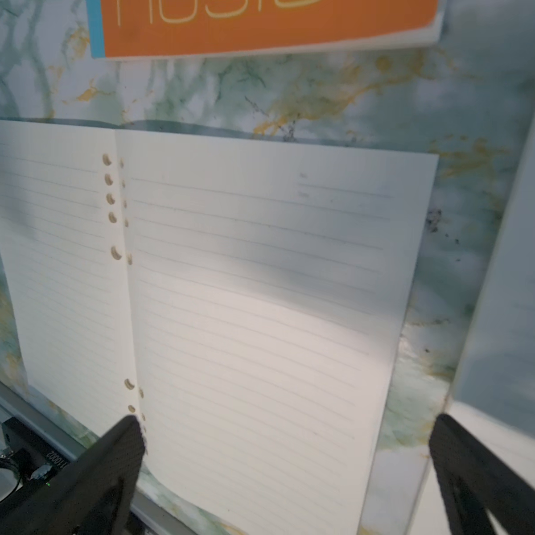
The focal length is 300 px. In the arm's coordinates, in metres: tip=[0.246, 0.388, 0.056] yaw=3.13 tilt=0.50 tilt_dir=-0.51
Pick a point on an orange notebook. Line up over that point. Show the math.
Orange notebook: at (135, 28)
Spot straight below the gripper: (316, 363)
Gap right in the image ≈ -0.086 m
Gap up in the image ≈ 0.135 m
Image right, in the arm's axes = (cos(yaw), sin(yaw)) = (cos(3.13), sin(3.13)) = (-1.000, 0.012)
Image up, in the arm's axes = (-sin(yaw), cos(yaw)) = (-0.012, -1.000)
Move = gap right × image right + gap up × image up = -0.086 × (-1.000, 0.012) + 0.135 × (-0.012, -1.000) = (0.084, -0.136) m
Target = tip + move = (0.246, 0.388) + (0.084, -0.136) = (0.330, 0.252) m
Length of the move = √(0.084² + (-0.136)²) = 0.160 m
Lined up to begin with (within 0.02 m)? 0.160 ≥ 0.02, so no
